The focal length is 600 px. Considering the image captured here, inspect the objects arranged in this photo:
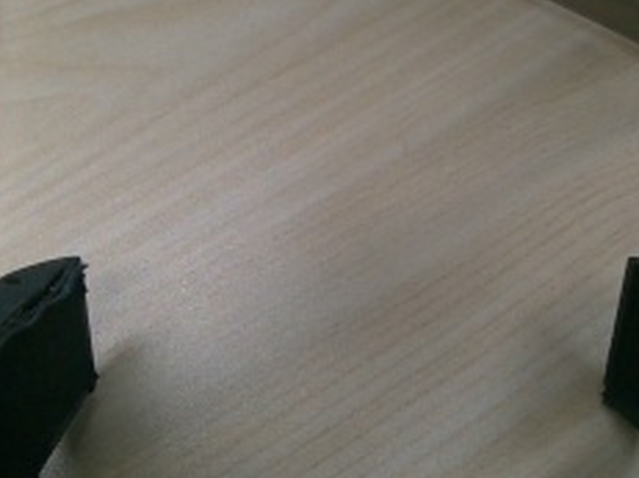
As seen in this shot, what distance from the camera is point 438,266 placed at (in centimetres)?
11.3

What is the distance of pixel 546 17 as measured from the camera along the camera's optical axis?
0.478 feet

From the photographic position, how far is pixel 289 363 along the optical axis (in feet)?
0.339

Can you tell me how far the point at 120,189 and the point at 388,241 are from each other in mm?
54

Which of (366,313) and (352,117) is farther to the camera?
(352,117)

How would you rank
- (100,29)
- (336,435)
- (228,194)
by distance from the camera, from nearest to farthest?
(336,435) → (228,194) → (100,29)

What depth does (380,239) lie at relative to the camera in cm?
11.5

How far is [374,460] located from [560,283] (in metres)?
0.048

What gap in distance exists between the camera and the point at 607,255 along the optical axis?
0.115 meters

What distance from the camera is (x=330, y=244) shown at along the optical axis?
0.115 m

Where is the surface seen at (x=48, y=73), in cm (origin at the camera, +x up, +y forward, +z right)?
(3.7, 13.3, -6.1)

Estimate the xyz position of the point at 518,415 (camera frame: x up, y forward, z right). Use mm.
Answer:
(-30, 100, 33)

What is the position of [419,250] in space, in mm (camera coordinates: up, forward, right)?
(-2, 115, 19)

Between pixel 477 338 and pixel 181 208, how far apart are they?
61 millimetres

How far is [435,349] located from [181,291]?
0.154 feet

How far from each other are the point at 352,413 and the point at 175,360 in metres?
0.032

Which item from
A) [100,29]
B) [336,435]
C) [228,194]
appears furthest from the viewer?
[100,29]

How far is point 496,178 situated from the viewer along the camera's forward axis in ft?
0.403

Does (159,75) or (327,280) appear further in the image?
(159,75)

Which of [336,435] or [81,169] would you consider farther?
[81,169]

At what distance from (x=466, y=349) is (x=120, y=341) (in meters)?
0.061

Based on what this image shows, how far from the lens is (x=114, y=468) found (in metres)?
0.094

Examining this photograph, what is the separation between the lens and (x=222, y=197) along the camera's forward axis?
0.390ft
